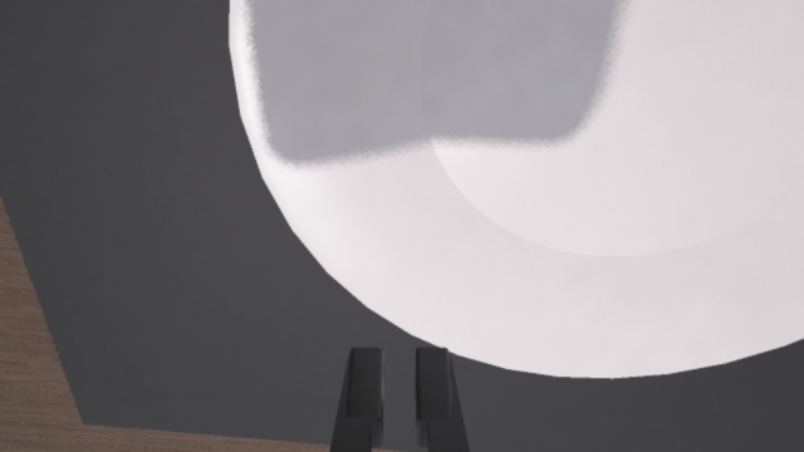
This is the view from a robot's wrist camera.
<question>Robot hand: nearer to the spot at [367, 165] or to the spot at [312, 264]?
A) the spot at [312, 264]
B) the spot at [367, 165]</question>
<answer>B) the spot at [367, 165]</answer>
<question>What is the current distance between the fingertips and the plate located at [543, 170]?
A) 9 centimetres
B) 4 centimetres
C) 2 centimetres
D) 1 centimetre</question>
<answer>A) 9 centimetres</answer>
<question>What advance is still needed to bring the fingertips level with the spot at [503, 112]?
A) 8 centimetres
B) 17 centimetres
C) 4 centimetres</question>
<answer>A) 8 centimetres</answer>
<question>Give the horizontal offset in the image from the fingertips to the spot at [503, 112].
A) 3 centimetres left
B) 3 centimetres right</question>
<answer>B) 3 centimetres right</answer>
